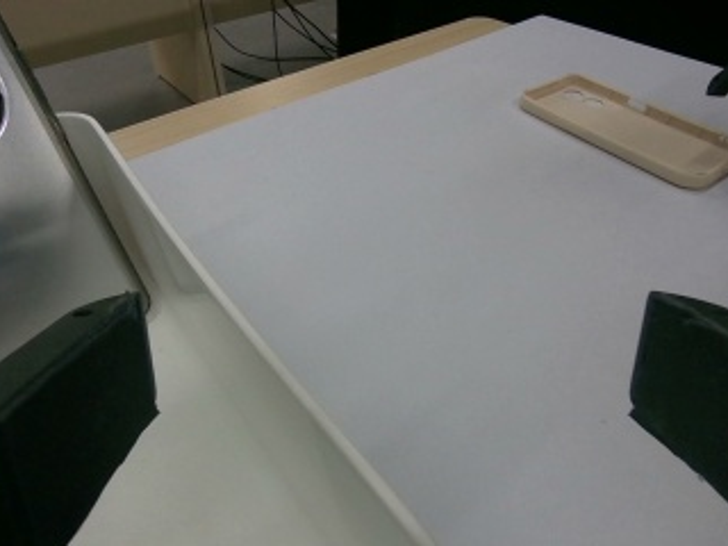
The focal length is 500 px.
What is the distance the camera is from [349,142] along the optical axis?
1.323 ft

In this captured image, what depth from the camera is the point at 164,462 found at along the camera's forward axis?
212 mm

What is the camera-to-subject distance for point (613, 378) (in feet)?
0.803

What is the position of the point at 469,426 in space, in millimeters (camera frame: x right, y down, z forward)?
(48, 69, 224)

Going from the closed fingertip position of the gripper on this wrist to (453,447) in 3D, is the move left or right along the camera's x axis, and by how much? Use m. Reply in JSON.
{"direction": "right", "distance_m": 0.032}

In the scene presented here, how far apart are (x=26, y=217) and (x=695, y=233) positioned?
38.9 cm

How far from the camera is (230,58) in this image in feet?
7.104

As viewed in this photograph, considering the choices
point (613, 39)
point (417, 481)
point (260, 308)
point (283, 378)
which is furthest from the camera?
point (613, 39)

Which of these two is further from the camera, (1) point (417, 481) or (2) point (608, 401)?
(2) point (608, 401)

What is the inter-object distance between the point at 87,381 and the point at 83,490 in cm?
1.6

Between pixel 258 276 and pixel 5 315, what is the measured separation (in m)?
0.125

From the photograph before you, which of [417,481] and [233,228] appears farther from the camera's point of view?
[233,228]

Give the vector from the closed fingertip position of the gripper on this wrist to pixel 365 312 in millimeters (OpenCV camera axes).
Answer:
(-6, 14, 158)

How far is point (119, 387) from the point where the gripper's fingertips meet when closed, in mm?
59

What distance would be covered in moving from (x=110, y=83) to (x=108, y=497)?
7.578 feet

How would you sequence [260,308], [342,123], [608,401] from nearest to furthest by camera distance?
[608,401]
[260,308]
[342,123]

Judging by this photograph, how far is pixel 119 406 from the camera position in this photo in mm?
80

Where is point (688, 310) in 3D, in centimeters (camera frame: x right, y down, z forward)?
(5.0, 0.6, 7.7)

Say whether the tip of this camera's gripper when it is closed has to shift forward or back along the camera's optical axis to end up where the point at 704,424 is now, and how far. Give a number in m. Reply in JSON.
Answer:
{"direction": "back", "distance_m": 0.038}

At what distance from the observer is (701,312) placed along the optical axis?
7.6 centimetres

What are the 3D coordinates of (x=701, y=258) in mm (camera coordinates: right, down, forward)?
(210, -9, 309)

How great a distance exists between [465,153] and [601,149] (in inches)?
4.42

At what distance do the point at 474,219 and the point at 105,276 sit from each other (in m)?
0.227

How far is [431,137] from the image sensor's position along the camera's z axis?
410mm

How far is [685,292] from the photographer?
28.9 cm

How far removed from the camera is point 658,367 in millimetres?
82
